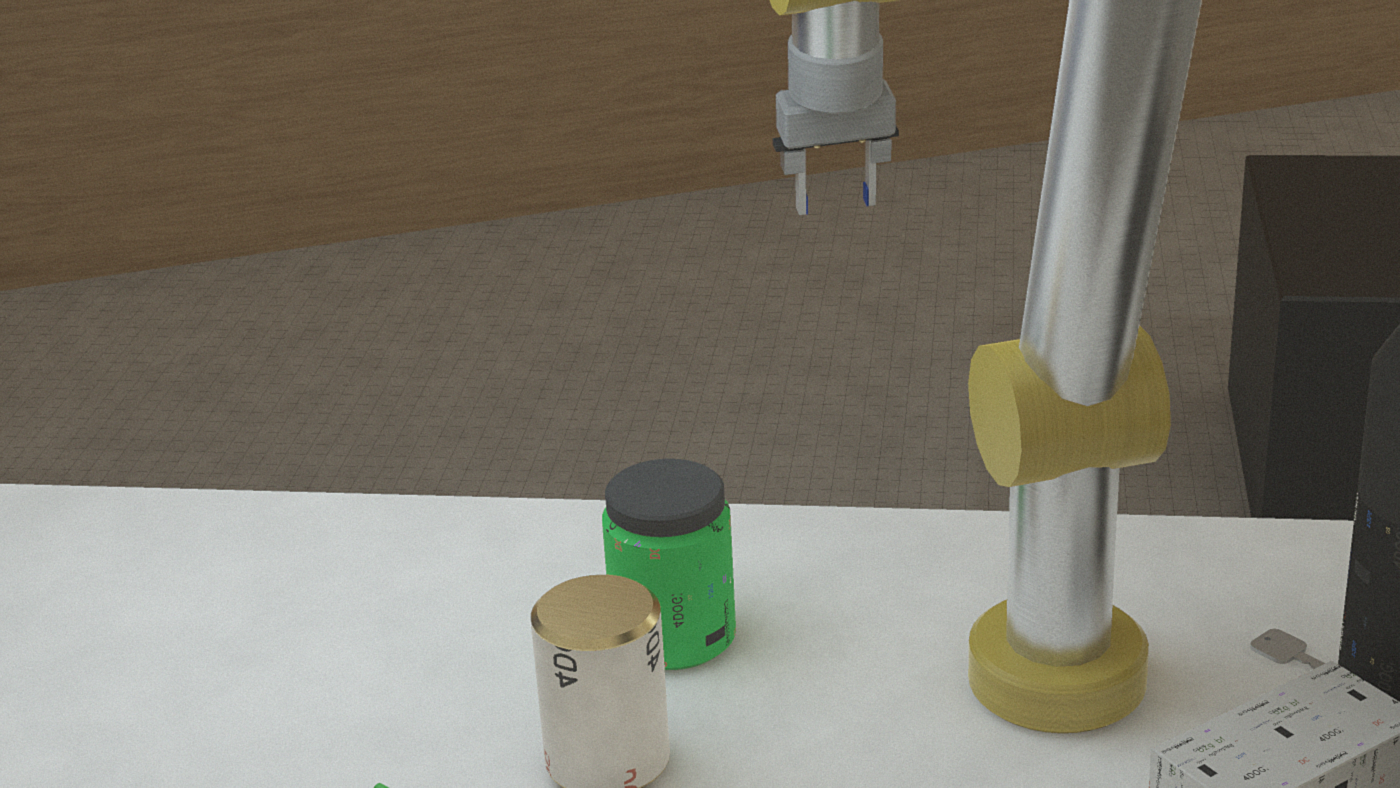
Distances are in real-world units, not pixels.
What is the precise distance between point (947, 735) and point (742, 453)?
1544 millimetres

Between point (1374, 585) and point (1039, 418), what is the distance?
21.2cm

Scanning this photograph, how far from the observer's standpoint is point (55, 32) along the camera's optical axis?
3.221 m

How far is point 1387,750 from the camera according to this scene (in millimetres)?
1145

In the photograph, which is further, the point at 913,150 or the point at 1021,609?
the point at 913,150

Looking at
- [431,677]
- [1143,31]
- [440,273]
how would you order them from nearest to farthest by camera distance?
[1143,31]
[431,677]
[440,273]

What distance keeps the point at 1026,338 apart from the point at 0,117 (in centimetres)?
244.7

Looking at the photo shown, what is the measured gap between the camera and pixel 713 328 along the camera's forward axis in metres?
3.142

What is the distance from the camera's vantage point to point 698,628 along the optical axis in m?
1.331

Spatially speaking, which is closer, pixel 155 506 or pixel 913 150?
pixel 155 506

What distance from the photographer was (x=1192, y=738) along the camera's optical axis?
45.32 inches

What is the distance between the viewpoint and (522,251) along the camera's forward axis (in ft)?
11.217

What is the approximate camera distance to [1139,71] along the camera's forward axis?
40.98 inches

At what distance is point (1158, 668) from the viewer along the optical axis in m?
1.326

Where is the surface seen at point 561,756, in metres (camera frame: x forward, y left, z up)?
(1.232, 0.079, -0.208)

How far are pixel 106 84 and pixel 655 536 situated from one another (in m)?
2.232

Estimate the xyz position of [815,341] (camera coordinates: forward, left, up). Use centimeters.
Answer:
(308.9, -16.6, 7.6)
